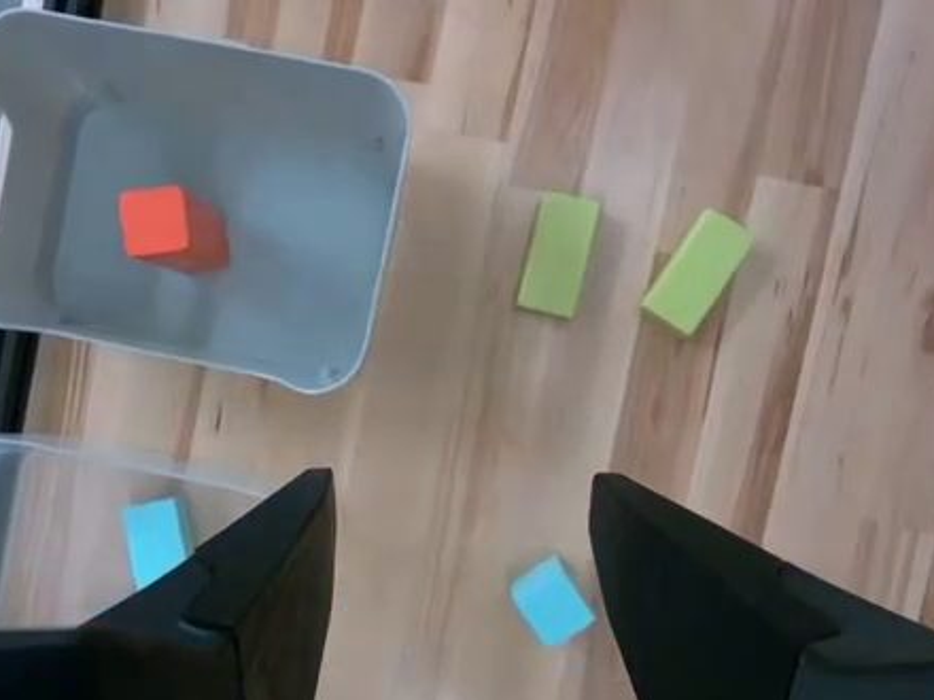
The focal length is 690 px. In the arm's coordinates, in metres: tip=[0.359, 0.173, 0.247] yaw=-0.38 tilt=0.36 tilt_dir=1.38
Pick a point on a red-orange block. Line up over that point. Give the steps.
Red-orange block: pixel (168, 225)
Where the gripper would land: (477, 427)
Gap right in the picture ≈ -0.137 m
Gap up in the picture ≈ 0.094 m
Picture right, in the arm's axes = (cos(yaw), sin(yaw)) = (cos(-0.38), sin(-0.38)) = (0.929, -0.371)
Picture up, in the arm's axes = (-sin(yaw), cos(yaw)) = (0.371, 0.929)
Move = gap right * picture right + gap up * picture up = -0.137 * (0.929, -0.371) + 0.094 * (0.371, 0.929) = (-0.092, 0.138) m
Target = tip + move = (0.359, 0.173) + (-0.092, 0.138) = (0.267, 0.311) m
Distance to move = sqrt((-0.092)^2 + 0.138^2) = 0.166 m
Already lined up (within 0.02 m)? 0.166 >= 0.02, so no
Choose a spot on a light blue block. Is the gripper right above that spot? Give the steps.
Light blue block: pixel (153, 539)
Where the gripper would land: (477, 427)
Gap right in the picture ≈ -0.166 m
Gap up in the picture ≈ -0.057 m
Picture right, in the arm's axes = (cos(yaw), sin(yaw)) = (cos(-0.38), sin(-0.38)) = (0.929, -0.371)
Picture up, in the arm's axes = (-sin(yaw), cos(yaw)) = (0.371, 0.929)
Move = gap right * picture right + gap up * picture up = -0.166 * (0.929, -0.371) + (-0.057) * (0.371, 0.929) = (-0.175, 0.009) m
Target = tip + move = (0.359, 0.173) + (-0.175, 0.009) = (0.184, 0.182) m
Distance to move = sqrt((-0.175)^2 + 0.009^2) = 0.175 m
Lined up (within 0.02 m)? 0.175 >= 0.02, so no
